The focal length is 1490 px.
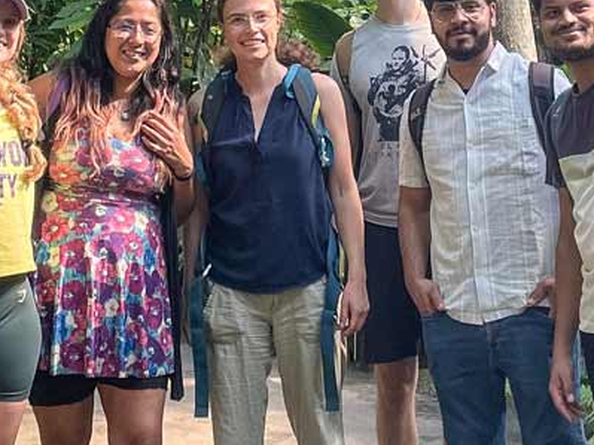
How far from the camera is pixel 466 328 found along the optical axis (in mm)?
3962

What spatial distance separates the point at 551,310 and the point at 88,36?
1458 millimetres

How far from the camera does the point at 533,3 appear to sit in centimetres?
348

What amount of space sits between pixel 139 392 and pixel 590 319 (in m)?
1.27

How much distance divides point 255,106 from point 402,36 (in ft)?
1.80

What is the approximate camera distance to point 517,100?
13.0ft

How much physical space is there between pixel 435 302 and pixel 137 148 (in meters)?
0.91

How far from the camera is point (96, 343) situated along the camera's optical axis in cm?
393

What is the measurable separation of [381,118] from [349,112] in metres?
0.12

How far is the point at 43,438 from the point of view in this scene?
4.11 meters

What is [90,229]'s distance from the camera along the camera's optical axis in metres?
3.99

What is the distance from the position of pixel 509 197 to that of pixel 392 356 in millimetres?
707

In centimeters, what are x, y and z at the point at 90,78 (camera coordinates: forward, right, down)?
(408, -56, -39)

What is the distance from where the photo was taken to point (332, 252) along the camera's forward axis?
166 inches

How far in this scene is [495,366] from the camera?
3949 millimetres

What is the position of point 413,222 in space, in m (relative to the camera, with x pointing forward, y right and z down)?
(4.16, 0.32, 0.00)

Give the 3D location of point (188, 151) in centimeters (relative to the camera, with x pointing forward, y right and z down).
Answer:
(410, -30, -19)

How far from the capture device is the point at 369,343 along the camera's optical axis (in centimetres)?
439
